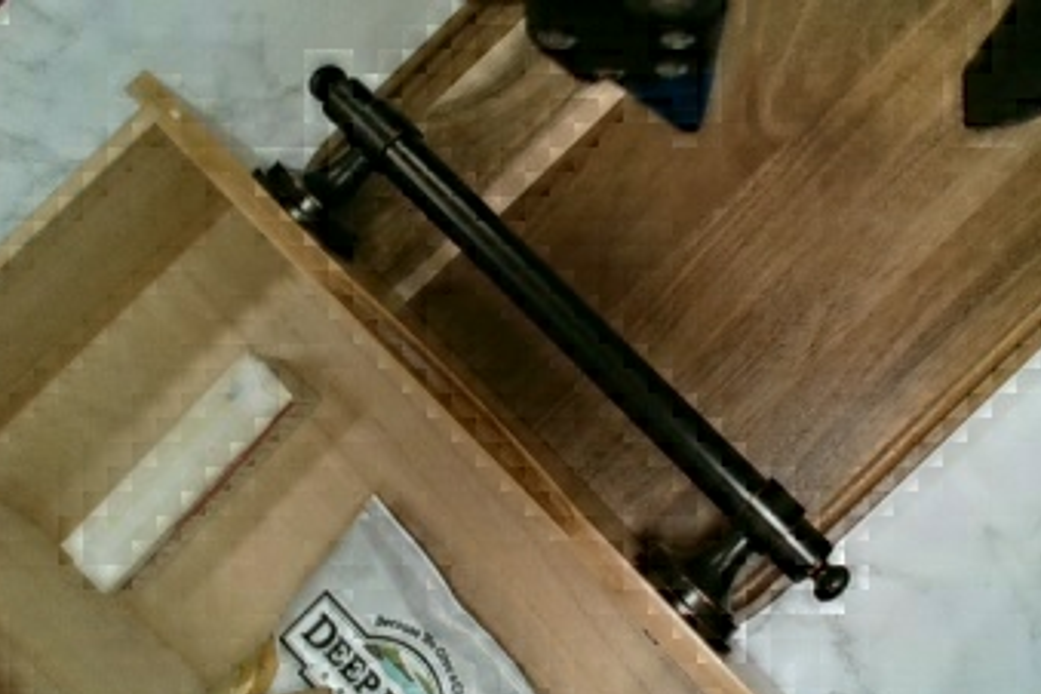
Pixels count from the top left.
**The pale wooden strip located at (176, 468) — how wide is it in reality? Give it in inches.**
1.1 inches

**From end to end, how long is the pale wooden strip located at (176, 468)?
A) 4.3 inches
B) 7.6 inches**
A

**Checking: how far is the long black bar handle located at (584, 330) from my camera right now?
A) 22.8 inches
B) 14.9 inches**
B

